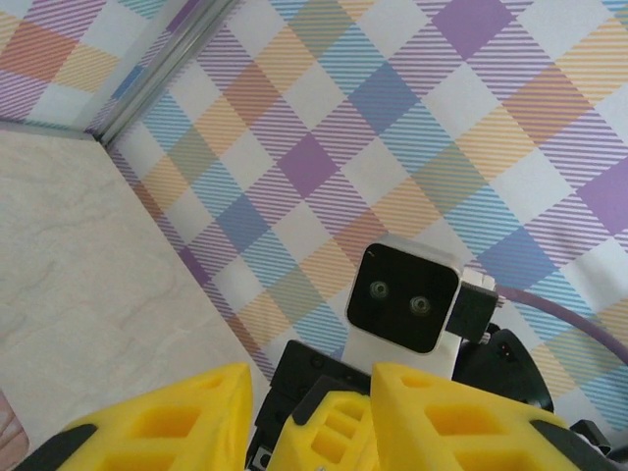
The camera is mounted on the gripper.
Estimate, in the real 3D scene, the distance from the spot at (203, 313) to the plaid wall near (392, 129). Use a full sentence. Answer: The distance of the spot at (203, 313) from the plaid wall near (392, 129) is about 46.8 centimeters.
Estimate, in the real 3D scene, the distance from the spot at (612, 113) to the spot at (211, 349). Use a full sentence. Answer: The distance of the spot at (612, 113) from the spot at (211, 349) is about 72.4 centimeters.
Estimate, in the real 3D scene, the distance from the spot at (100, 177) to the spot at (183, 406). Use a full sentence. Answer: The distance of the spot at (100, 177) from the spot at (183, 406) is about 75.2 centimeters.
